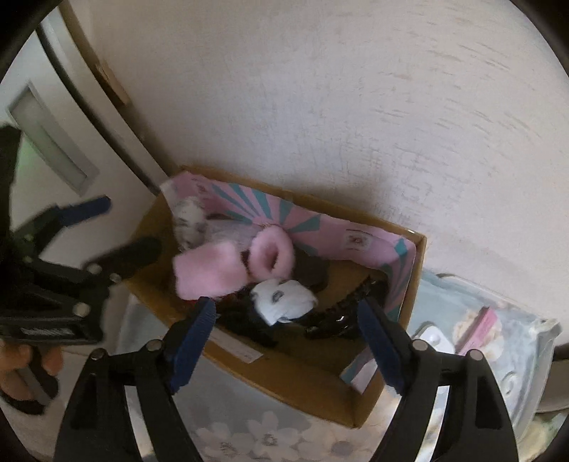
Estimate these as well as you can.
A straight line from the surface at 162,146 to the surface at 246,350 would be 30.6 cm long.
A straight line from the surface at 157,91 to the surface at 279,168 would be 17.2 cm long.
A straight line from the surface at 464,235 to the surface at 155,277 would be 38.8 cm long.
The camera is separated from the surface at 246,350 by 19.5 cm.
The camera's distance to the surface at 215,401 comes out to 21.3 cm.
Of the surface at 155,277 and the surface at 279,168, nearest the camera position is the surface at 279,168.
